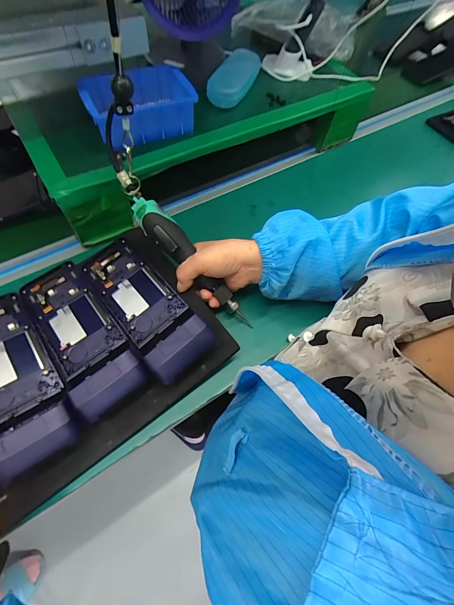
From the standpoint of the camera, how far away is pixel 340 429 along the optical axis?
0.154 m

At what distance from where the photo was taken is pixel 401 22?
3.972ft

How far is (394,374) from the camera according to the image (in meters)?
0.173

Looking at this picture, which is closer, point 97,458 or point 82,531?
point 97,458

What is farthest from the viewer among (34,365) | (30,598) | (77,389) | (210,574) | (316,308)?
(30,598)

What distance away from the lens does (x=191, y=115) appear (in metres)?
0.460

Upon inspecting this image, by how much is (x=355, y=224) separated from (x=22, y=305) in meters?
0.443

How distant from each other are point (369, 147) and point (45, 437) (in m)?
0.781

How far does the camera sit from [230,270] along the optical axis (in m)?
0.373

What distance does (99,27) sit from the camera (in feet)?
1.239

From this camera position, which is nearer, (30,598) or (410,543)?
(410,543)

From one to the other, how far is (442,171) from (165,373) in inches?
28.83

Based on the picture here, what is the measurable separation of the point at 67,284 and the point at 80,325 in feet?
0.225

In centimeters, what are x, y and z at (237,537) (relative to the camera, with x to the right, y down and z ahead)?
(0.6, 14.5, 18.0)

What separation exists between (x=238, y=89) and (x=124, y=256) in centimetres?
32.5

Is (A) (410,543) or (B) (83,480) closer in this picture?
(A) (410,543)

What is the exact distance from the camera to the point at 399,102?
0.736 metres

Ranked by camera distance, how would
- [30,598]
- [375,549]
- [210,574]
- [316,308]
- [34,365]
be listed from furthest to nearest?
[30,598]
[316,308]
[34,365]
[210,574]
[375,549]

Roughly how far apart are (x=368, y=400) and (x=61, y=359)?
1.125ft

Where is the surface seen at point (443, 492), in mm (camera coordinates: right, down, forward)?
(86, 76, 117)

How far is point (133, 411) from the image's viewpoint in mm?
346

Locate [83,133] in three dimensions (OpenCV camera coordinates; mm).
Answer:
(-217, -256, 443)

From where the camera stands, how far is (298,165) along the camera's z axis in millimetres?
607
